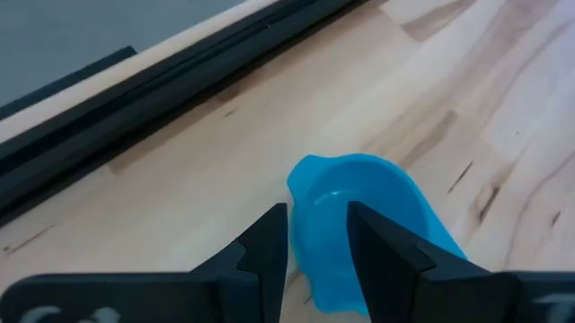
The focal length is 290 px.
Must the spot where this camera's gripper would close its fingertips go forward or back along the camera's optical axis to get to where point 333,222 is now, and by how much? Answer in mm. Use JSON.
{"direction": "forward", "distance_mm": 31}

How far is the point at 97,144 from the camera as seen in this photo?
0.15 meters

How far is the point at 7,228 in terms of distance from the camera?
0.14 m

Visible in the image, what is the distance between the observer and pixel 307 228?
13.5 centimetres

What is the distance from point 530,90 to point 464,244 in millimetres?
188

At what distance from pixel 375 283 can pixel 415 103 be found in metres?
0.19

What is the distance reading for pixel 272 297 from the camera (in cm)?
7.3

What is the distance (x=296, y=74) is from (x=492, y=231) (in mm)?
175

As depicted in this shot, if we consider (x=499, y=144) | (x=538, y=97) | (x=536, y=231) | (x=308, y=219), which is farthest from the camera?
(x=538, y=97)

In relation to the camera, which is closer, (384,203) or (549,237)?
(384,203)

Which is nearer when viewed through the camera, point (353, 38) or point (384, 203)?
point (384, 203)

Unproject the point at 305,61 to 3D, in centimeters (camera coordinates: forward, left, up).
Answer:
(22.3, -1.2, 7.9)

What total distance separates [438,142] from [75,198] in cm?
23.6

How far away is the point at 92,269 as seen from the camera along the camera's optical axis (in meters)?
0.14

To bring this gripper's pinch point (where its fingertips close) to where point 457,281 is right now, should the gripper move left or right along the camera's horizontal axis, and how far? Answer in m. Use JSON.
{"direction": "right", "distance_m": 0.017}

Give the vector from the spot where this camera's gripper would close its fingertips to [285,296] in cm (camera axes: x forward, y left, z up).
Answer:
(3.8, 1.3, -4.8)

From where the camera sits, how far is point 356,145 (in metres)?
0.20

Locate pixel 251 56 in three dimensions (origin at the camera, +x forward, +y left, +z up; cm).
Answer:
(19.7, 2.6, 7.3)

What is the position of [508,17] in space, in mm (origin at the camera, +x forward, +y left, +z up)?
(319, -242, 163)

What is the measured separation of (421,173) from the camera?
0.20 metres

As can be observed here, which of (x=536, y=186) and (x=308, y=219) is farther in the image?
(x=536, y=186)

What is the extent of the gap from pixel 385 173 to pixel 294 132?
0.244 ft

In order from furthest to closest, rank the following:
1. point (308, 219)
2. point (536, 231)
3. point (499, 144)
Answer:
1. point (499, 144)
2. point (536, 231)
3. point (308, 219)

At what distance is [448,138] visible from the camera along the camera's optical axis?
22.3 cm

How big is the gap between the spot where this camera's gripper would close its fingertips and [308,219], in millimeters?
27

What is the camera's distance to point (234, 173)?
0.569 ft

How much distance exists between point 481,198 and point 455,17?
20.2cm
